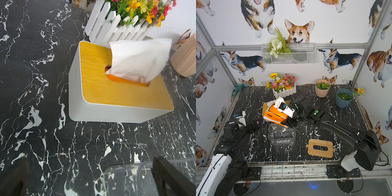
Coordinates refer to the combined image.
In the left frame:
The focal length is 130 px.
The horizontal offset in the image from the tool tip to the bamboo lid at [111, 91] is 33 mm to the right.
